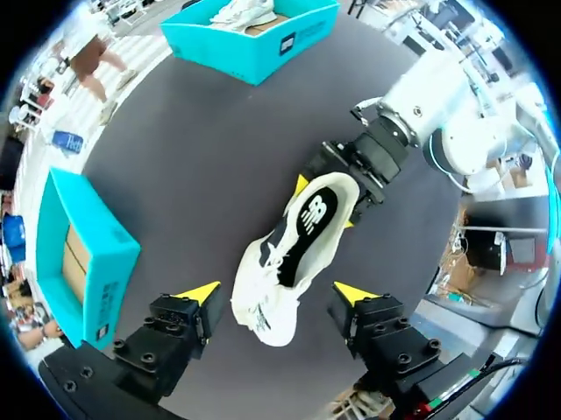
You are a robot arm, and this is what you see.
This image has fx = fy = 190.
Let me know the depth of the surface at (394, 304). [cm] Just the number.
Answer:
6.6
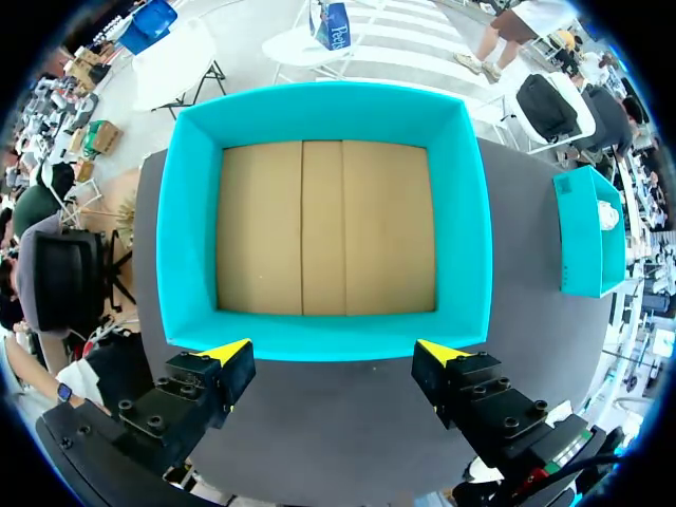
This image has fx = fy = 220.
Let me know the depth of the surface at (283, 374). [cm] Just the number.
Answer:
33.8
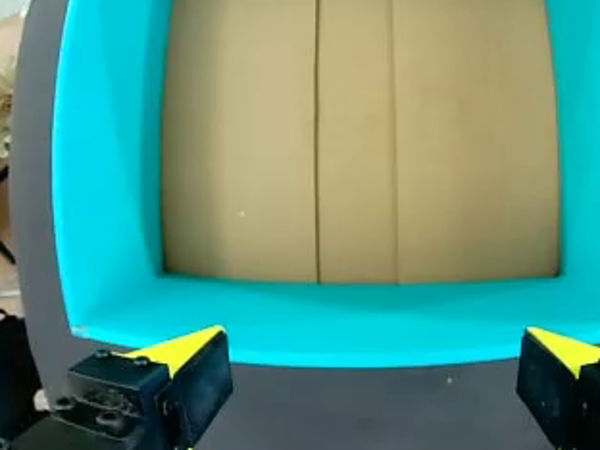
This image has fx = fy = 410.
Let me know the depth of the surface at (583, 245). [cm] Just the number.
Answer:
26.3
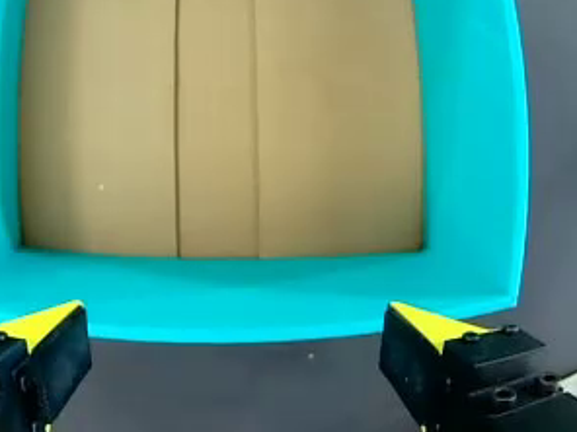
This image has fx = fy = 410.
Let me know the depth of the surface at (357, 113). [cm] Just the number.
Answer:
33.5
